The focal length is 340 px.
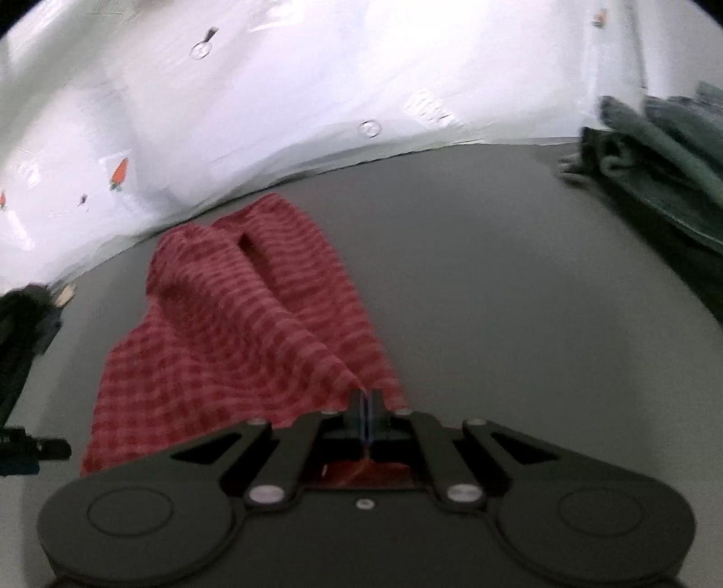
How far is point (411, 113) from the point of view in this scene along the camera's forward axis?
1.434 feet

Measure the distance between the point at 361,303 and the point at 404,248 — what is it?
2.93 inches

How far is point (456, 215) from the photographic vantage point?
32.8 cm

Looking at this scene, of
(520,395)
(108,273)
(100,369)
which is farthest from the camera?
(108,273)

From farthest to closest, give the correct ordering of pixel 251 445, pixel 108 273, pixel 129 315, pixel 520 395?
pixel 108 273, pixel 129 315, pixel 520 395, pixel 251 445

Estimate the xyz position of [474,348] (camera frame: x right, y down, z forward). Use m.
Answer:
(0.071, 0.023, 0.221)

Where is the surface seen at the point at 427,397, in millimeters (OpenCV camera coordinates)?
(37, 52, 207)

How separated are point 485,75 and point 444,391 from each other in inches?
17.13

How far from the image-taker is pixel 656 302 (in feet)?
0.65

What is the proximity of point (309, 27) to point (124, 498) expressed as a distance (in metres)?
0.50

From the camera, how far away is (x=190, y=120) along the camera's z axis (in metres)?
0.40

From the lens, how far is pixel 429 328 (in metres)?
0.24

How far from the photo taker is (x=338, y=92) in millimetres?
408

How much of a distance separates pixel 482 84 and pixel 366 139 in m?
0.20

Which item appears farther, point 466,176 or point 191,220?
point 191,220

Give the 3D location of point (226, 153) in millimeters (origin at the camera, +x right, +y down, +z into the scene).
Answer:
(-222, -252, 454)

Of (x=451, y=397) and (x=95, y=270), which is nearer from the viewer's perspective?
(x=451, y=397)

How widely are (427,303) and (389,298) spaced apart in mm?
32

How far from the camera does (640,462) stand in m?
0.14

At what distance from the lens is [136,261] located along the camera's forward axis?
19.55 inches

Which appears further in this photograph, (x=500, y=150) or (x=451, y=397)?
(x=500, y=150)

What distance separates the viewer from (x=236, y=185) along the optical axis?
19.63 inches

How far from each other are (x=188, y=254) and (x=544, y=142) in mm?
485
